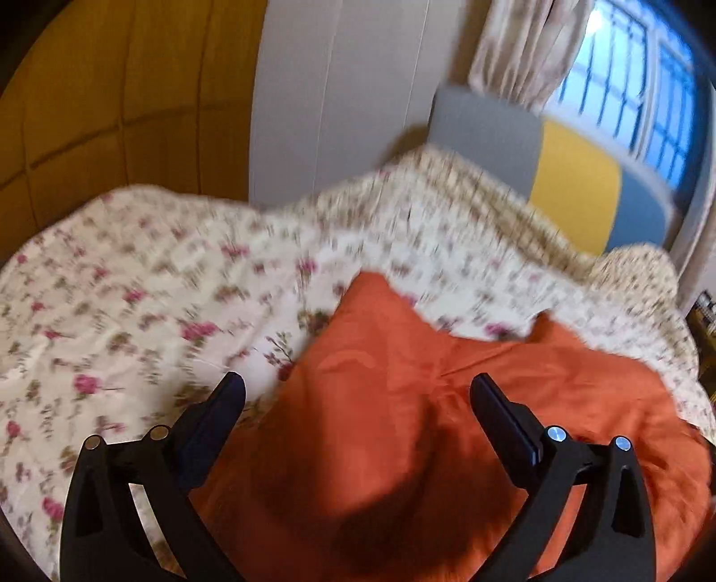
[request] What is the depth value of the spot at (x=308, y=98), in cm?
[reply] 105.9 cm
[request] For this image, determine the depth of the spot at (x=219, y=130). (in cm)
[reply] 101.9 cm
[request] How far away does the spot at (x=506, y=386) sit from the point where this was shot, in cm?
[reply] 13.5 cm
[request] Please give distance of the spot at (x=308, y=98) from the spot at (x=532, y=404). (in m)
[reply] 1.425 m
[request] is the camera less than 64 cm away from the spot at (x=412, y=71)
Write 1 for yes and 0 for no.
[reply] 0
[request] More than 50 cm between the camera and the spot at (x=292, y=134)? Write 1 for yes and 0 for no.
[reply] 1
